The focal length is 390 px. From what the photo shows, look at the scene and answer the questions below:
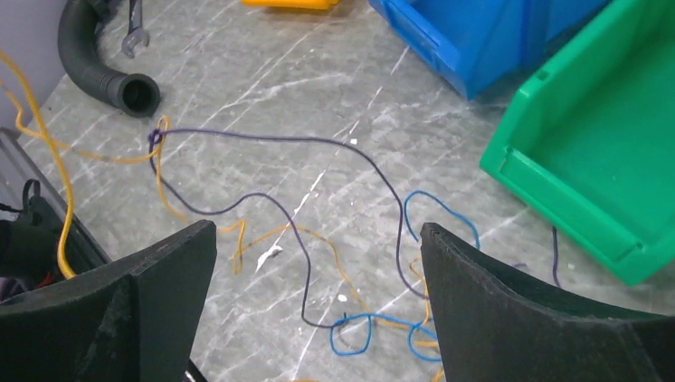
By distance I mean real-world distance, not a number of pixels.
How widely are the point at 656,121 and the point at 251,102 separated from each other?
365 millimetres

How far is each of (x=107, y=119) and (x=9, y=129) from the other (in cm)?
23.9

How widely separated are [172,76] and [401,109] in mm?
318

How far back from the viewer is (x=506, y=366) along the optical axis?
77 mm

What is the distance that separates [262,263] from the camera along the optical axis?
0.369m

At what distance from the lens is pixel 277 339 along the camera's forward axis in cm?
34.0

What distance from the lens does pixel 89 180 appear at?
505 mm

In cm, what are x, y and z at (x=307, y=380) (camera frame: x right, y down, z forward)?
(-2.5, 15.3, 32.0)

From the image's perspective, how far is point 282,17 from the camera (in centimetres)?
46.1

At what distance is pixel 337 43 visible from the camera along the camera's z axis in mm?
417

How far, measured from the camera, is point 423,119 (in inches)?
13.85

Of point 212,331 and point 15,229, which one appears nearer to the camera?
point 212,331

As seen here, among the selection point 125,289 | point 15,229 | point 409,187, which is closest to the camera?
point 125,289

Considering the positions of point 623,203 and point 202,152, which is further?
point 202,152

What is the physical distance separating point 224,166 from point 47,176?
1.025 feet

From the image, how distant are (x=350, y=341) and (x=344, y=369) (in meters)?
0.022

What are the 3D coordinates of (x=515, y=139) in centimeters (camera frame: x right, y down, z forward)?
(12.2, -3.5, 27.0)

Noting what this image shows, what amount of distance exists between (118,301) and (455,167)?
289 mm

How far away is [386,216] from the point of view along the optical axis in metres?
0.337

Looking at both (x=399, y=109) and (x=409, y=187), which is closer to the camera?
(x=409, y=187)

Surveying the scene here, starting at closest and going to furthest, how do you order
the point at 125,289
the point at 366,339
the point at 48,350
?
the point at 48,350 → the point at 125,289 → the point at 366,339

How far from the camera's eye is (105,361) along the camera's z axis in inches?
3.04

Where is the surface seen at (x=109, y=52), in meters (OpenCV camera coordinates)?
(-0.346, -0.209, 0.578)
